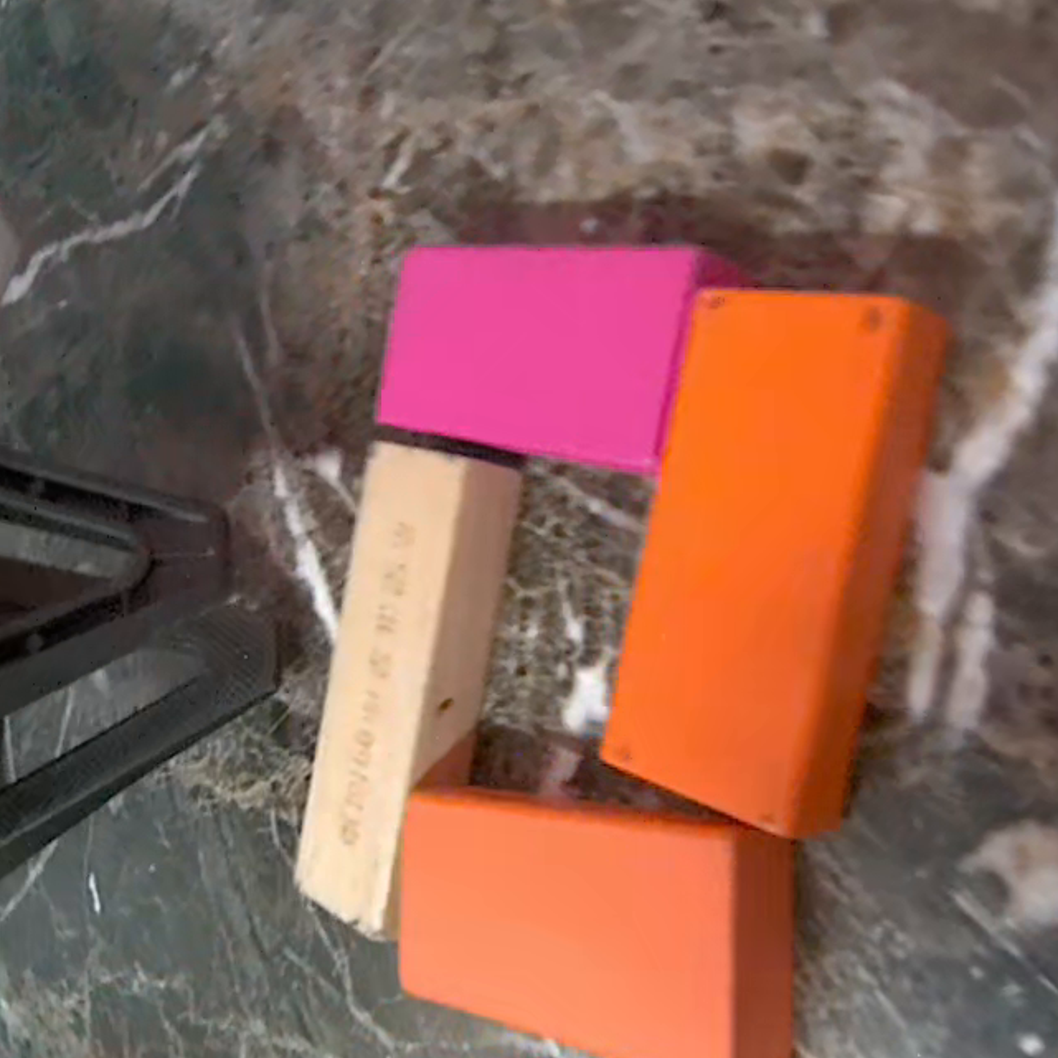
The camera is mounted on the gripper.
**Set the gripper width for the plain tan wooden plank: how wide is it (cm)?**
2.8cm

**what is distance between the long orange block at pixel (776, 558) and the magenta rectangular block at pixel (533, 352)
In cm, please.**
5.0cm

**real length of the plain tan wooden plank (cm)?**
7.4cm

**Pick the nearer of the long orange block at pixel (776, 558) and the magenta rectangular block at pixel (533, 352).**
the long orange block

